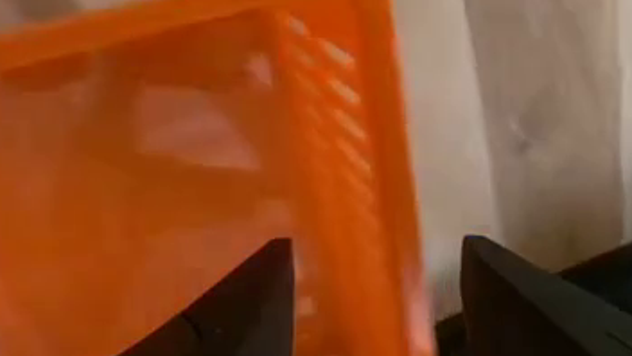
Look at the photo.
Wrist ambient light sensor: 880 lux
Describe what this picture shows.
A blurry close-up shows an orange plastic basket on a pale wood-like surface, with two dark gripper fingers at the bottom edge.
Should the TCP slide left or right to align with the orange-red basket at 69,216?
Left
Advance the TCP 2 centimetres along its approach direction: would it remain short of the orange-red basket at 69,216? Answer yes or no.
Yes
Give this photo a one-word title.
Basket
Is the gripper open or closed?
The gripper is open.
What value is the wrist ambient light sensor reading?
The wrist ambient light sensor reads 880 lux.
